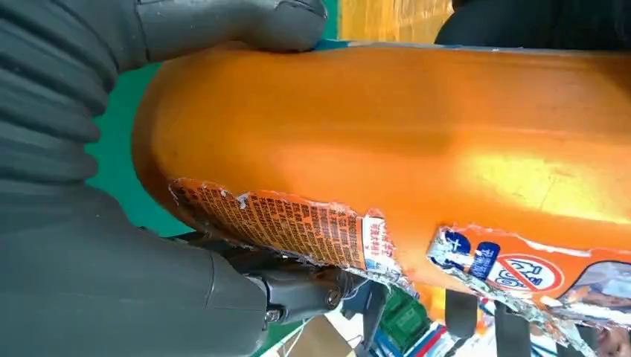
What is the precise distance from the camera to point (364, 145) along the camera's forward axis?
0.292 feet

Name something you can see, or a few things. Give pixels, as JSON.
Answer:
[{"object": "bottle", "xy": [410, 134]}]
